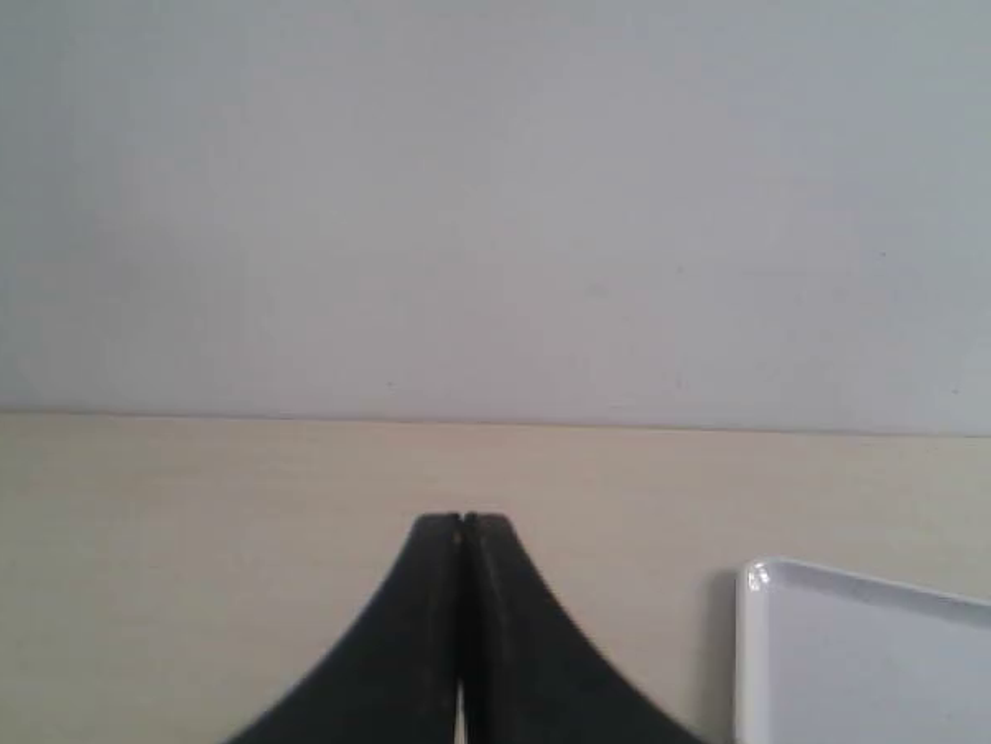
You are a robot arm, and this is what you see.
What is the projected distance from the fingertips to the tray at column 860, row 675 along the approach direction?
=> 0.231 meters forward.
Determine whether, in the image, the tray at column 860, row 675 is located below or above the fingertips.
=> The tray at column 860, row 675 appears below the fingertips in the image.
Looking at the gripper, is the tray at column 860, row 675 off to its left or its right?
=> Hmm, right.
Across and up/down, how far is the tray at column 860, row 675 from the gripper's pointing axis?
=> Go 0.200 meters right and 0.223 meters down.
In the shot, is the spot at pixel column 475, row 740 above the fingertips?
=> No.
